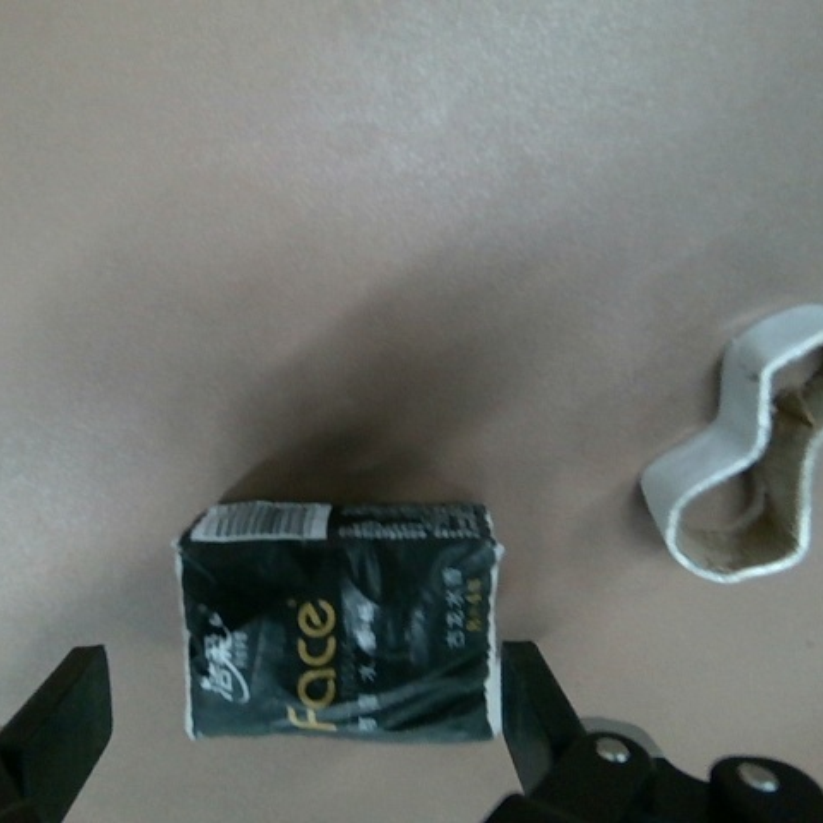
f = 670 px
Measured at the fingertips, my distance to the black square packet at [338, 621] is 2 centimetres.
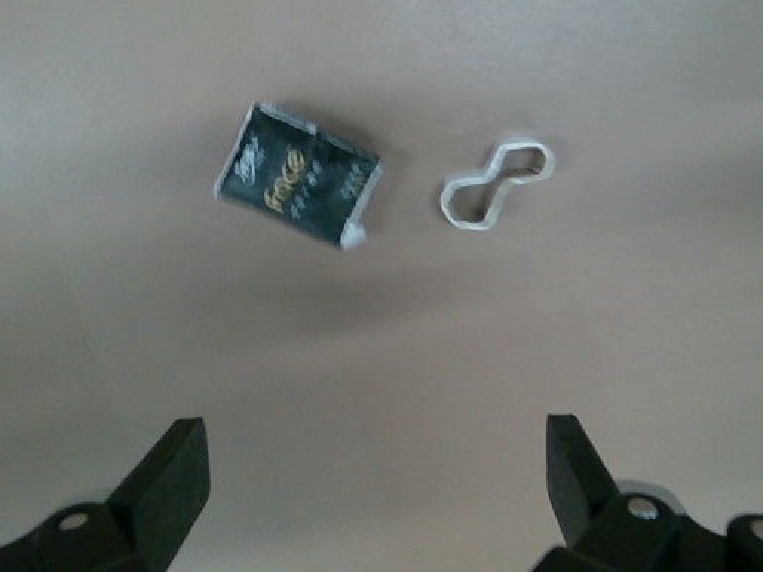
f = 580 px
Measured at the fingertips, my distance to the black packet at [297, 177] is 18 centimetres.
